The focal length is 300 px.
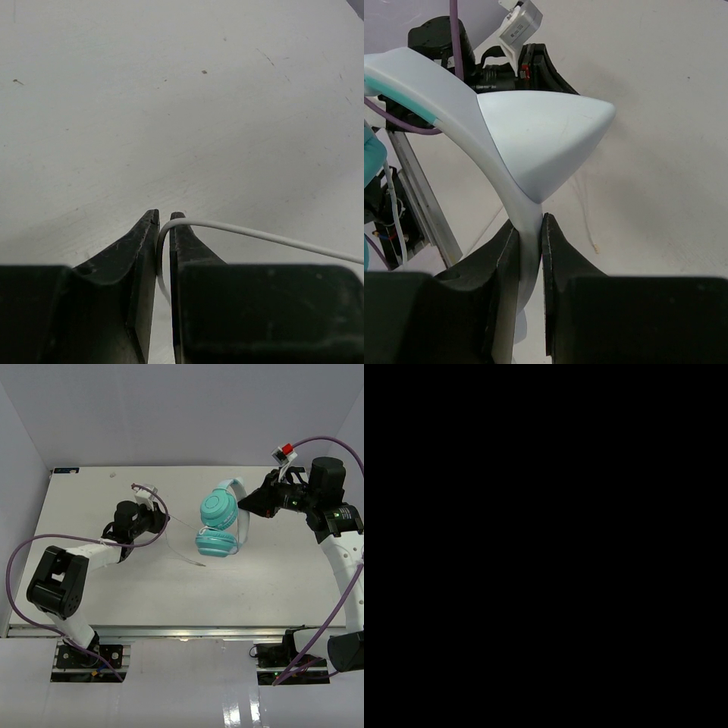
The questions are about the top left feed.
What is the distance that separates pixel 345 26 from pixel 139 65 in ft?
1.327

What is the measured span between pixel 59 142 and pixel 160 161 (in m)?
0.097

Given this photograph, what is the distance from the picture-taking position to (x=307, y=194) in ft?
1.137

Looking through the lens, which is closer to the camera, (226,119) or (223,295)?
(223,295)

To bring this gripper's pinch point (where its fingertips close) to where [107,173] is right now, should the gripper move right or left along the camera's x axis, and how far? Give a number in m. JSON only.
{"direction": "left", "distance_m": 0.061}

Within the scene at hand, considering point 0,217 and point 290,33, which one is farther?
point 290,33

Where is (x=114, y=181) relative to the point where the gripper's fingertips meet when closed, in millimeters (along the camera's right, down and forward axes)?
(-54, -19, 126)

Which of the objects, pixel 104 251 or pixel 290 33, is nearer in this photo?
pixel 104 251

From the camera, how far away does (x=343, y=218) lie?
1.148 feet

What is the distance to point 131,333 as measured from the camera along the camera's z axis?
0.258 feet

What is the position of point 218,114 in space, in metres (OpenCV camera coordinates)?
(0.043, -0.078, 0.348)

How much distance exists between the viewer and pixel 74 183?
0.861ft

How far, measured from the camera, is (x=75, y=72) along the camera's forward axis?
30.6 centimetres

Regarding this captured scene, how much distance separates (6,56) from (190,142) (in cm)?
20.1

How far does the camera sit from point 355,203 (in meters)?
0.366

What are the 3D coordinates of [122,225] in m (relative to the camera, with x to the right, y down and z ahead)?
(-0.053, 0.039, 0.262)

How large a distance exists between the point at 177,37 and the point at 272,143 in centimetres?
17.8

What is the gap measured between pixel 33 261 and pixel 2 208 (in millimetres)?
50

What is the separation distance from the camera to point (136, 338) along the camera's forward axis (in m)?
0.087

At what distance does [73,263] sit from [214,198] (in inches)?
5.76

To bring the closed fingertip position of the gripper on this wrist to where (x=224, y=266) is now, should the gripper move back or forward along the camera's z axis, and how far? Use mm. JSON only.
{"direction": "back", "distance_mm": 114}

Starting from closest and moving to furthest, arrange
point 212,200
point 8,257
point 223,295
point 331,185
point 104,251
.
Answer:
point 223,295
point 104,251
point 8,257
point 212,200
point 331,185

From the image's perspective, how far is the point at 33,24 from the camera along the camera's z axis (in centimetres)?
31.1

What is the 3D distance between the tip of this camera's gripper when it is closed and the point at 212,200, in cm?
15.8

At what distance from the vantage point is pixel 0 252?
0.223 m

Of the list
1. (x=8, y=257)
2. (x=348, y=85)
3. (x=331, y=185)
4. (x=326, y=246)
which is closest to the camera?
(x=8, y=257)

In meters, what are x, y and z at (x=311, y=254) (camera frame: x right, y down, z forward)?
(0.138, 0.077, 0.317)
